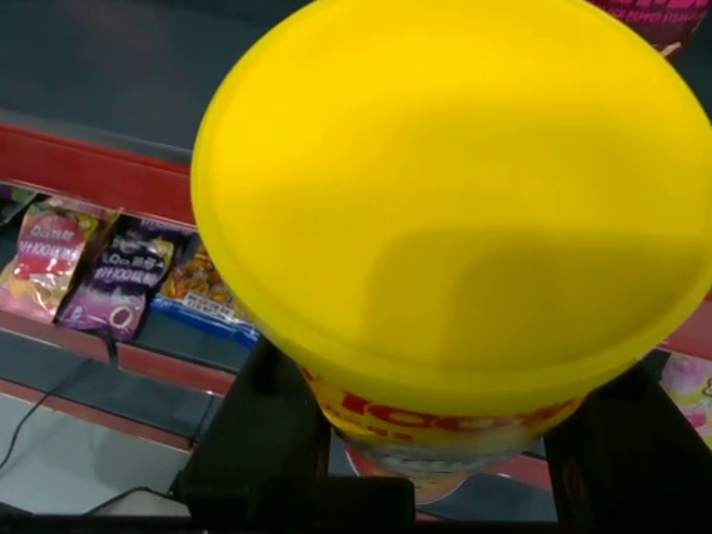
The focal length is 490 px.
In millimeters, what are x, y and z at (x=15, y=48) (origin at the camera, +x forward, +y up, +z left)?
(356, 152, 236)

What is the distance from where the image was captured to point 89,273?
0.725 m

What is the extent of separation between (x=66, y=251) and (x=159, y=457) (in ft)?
1.749

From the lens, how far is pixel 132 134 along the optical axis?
11.91 inches

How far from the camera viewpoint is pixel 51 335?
2.366ft

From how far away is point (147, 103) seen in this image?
12.53 inches

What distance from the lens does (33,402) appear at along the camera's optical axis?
41.52 inches

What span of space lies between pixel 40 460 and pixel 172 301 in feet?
2.231

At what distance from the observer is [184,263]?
699mm

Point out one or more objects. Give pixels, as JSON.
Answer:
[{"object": "yellow plastic lid", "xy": [462, 192]}]

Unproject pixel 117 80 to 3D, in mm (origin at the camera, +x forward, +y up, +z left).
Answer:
(332, 123, 156)

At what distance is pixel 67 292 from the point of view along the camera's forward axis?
714 mm

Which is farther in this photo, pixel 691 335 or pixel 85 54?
pixel 85 54

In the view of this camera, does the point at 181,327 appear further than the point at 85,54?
Yes

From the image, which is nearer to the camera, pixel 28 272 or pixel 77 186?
pixel 77 186

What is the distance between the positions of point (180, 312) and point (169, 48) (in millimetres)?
397

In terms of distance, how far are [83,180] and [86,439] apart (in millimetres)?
970

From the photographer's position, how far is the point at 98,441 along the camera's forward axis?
3.529 ft
